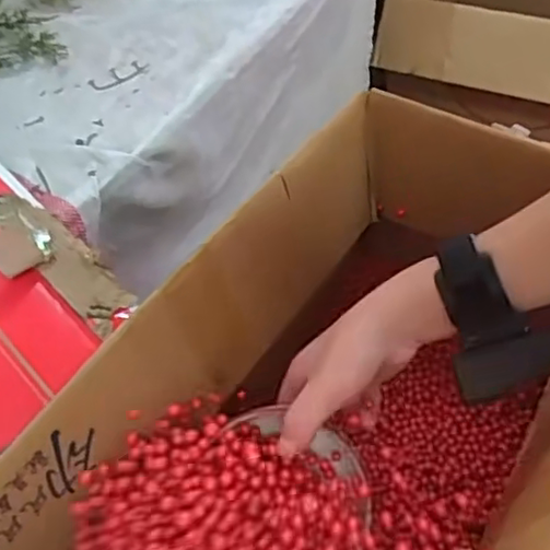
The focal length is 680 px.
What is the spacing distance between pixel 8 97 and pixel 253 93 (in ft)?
0.845

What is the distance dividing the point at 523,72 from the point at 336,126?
0.711m

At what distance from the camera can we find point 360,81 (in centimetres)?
99.0

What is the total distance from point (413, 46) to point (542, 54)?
0.209 meters

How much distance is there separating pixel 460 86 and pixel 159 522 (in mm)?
958

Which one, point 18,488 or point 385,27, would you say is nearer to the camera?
point 18,488

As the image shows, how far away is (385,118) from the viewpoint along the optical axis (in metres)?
0.548

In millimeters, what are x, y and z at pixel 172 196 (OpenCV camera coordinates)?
(-107, -83, 705)

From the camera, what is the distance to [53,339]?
0.478 m

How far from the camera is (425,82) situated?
3.719 feet

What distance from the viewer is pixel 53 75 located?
2.291ft

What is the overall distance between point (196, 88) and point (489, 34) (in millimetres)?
651

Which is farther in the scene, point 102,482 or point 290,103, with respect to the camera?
point 290,103

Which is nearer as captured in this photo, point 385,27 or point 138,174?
point 138,174

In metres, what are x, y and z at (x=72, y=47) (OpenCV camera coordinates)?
(-0.220, -0.247, 0.720)

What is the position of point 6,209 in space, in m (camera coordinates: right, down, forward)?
(-0.205, -0.051, 0.516)

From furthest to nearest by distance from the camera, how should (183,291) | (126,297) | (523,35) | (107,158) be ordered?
(523,35), (107,158), (126,297), (183,291)

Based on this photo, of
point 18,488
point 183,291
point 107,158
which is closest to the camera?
point 18,488

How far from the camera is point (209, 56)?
2.294 ft

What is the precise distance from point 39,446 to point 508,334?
0.275 meters

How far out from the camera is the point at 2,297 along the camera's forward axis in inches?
19.28

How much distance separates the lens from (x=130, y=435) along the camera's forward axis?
43.3cm

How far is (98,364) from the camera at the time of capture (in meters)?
0.407
